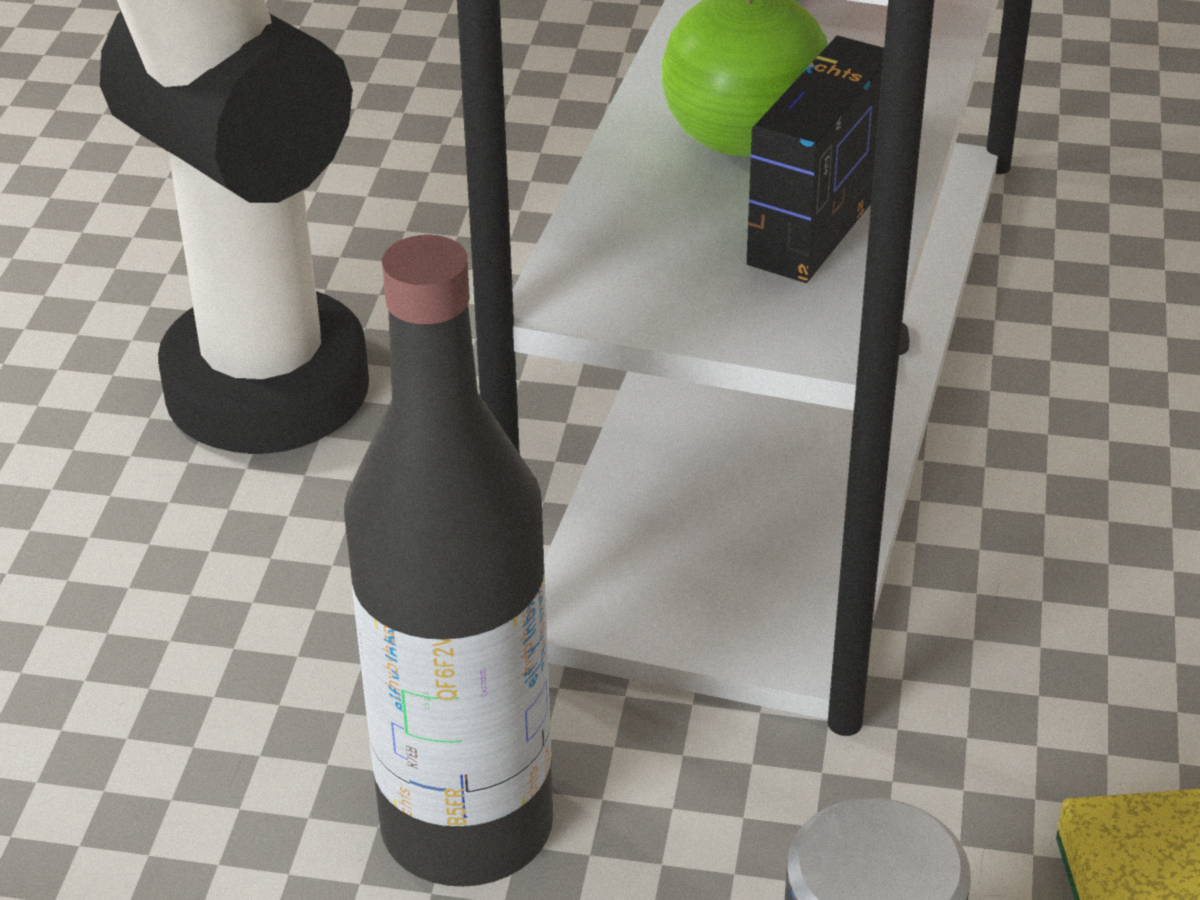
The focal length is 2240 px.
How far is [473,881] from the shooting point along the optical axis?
95.0 cm

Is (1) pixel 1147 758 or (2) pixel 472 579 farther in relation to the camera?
(1) pixel 1147 758

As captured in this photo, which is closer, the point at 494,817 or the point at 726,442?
the point at 494,817

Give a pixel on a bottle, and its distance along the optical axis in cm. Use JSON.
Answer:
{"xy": [449, 596], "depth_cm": 83.9}

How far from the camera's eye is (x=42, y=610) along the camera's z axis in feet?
3.544

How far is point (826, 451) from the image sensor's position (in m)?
1.143

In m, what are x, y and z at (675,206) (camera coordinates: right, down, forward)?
(0.033, -0.107, 0.988)

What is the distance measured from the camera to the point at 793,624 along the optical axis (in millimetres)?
1050

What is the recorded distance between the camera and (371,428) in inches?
46.48

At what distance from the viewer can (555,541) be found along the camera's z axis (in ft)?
3.591

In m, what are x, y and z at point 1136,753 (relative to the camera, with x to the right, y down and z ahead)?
(0.241, 0.136, 1.005)

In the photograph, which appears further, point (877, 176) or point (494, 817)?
point (494, 817)

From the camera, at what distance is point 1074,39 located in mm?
1473

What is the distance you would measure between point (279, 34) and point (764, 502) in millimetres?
327

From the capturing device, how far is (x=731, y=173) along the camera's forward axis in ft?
3.306

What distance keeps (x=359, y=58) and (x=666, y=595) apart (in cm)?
54.8

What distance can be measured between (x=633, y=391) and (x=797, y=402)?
0.283 ft

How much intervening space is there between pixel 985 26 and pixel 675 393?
9.68 inches
